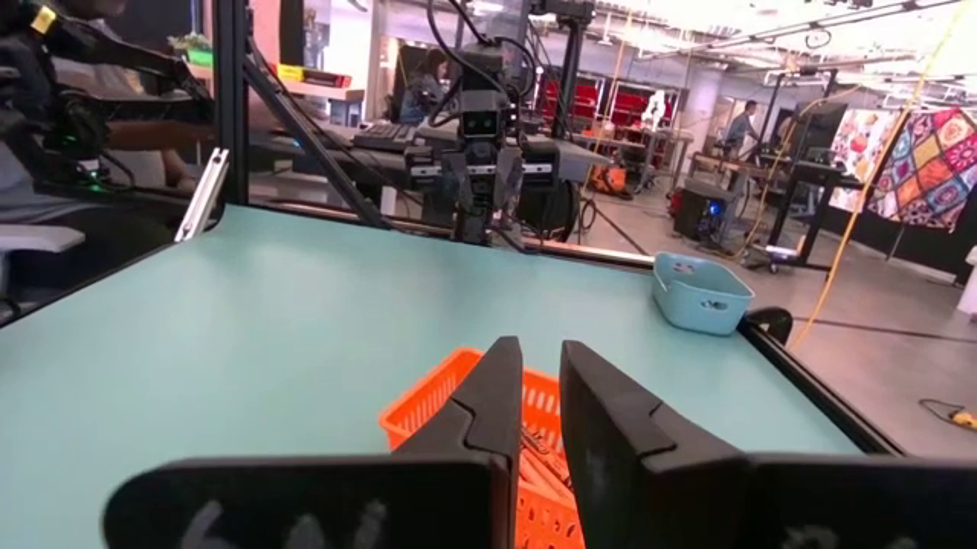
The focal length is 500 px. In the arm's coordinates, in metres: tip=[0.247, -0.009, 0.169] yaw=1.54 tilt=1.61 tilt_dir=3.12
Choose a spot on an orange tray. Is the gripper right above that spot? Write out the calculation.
Orange tray: pixel (547, 525)
Where the gripper would land: below the image
Error right in the image ≈ 0.042 m
Error up in the image ≈ 0.105 m
Image right, in the arm's axes = (cos(yaw), sin(yaw)) = (cos(1.54), sin(1.54)) = (0.031, 1.000)
Image up, in the arm's axes = (-sin(yaw), cos(yaw)) = (-1.000, 0.031)
Move = error right * image right + error up * image up = 0.042 * (0.031, 1.000) + 0.105 * (-1.000, 0.031) = (-0.104, 0.045) m
Goal = tip + move = (0.247, -0.009) + (-0.104, 0.045) = (0.143, 0.036) m
Length of the move = sqrt((-0.104)^2 + 0.045^2) = 0.113 m
Lined up (within 0.02 m)? 0.113 >= 0.02, so no
